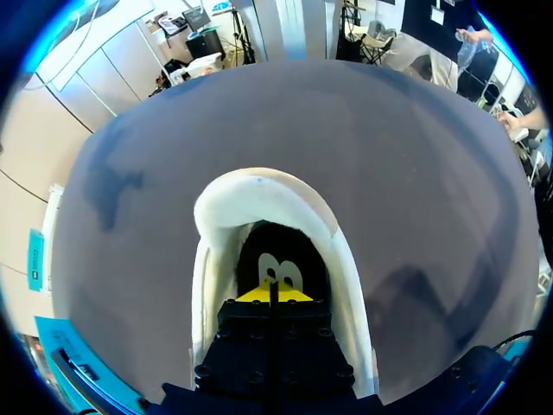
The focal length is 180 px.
estimated 3D distance, the spot at (140,232) to the insole at (282,252) (cm): 20.5
viewer distance to the spot at (393,324) (cm): 12.2
viewer distance to the spot at (140,232) (cm): 19.6
the insole at (282,252)/the spot at (351,89) closer to camera: insole at (282,252)
closest between the spot at (314,313) and the spot at (237,73): spot at (314,313)
the spot at (185,202) depth (from camera) (cm): 19.8
camera-to-spot at (302,114) distance (cm): 21.7
